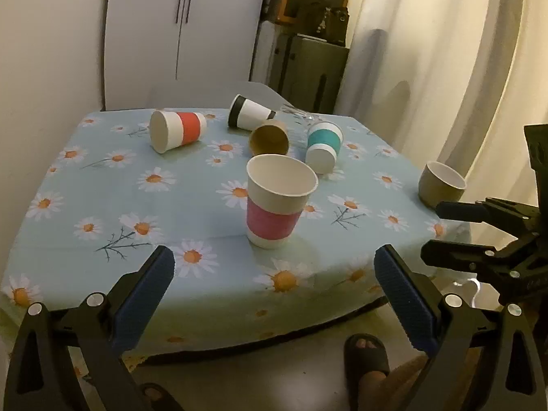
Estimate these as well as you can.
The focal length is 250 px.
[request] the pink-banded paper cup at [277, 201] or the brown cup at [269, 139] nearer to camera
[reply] The pink-banded paper cup is nearer.
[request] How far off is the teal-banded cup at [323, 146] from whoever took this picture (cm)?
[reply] Depth: 42 cm.
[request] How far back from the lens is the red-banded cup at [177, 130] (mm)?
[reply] 392 mm from the camera.
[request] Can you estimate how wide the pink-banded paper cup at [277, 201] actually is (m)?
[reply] About 0.06 m across.
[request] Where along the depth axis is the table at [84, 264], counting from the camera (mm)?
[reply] I'd say 203 mm.
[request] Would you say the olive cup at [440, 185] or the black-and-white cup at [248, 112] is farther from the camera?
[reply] It's the black-and-white cup.
